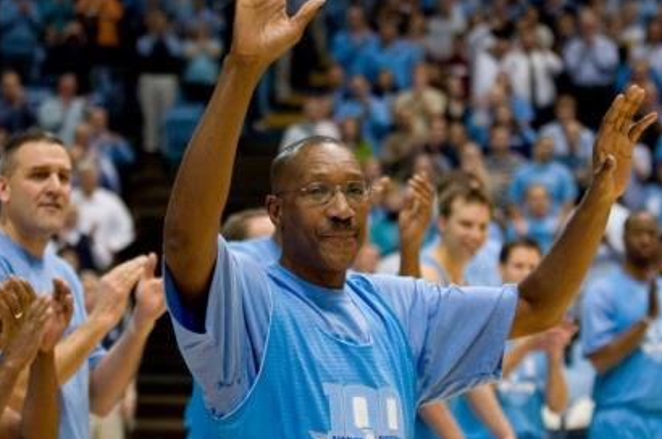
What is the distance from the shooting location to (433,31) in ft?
122

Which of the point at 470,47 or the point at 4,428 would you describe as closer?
the point at 4,428

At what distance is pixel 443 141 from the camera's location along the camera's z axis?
30581 millimetres

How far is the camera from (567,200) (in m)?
29.2

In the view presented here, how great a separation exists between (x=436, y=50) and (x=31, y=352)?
27.4 meters

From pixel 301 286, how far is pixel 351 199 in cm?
26

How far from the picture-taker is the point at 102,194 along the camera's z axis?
3046 cm

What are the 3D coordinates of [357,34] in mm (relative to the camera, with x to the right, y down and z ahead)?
(297, -2064, 36701)

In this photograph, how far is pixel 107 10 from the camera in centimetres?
3671

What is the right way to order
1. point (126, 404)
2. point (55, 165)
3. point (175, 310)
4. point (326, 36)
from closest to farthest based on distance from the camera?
point (175, 310)
point (55, 165)
point (126, 404)
point (326, 36)

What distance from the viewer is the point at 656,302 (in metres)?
18.4

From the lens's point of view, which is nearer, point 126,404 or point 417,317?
point 417,317

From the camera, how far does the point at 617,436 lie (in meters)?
18.0

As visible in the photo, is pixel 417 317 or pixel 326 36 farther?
pixel 326 36

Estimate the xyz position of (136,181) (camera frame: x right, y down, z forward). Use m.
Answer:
(-2.03, -0.40, 34.32)

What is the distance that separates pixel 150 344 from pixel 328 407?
2352cm

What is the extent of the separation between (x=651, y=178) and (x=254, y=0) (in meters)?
25.0

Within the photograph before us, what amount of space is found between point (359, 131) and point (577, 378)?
21.2 feet

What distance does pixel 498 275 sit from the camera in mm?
18261

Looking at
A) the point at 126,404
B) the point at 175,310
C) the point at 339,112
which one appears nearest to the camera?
the point at 175,310

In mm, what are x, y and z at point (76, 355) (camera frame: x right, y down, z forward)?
(-854, 458, 11031)

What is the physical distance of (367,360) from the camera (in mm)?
8052

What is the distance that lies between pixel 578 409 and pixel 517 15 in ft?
38.2
